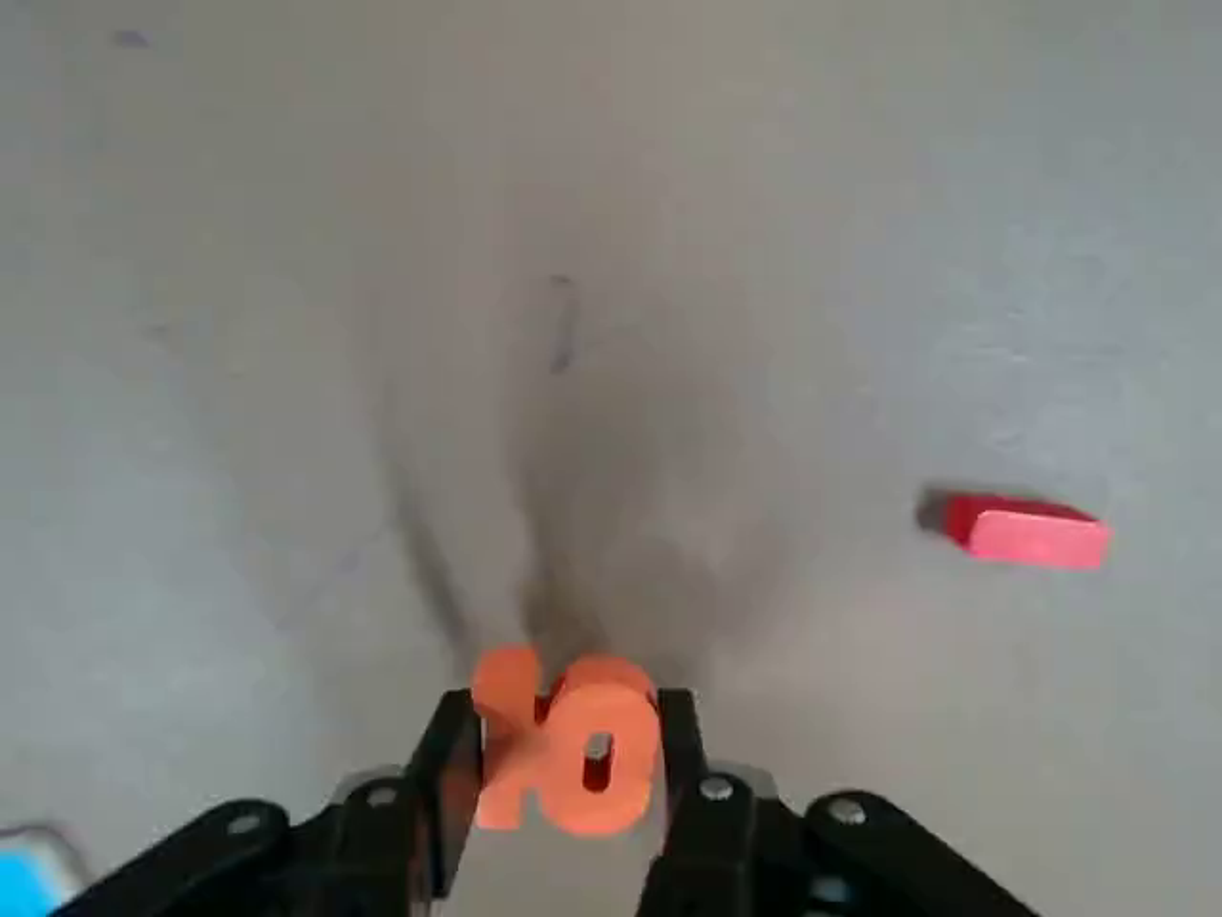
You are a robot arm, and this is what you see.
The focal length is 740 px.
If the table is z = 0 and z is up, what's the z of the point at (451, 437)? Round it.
Its height is 0 centimetres.
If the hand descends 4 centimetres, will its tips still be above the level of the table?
no
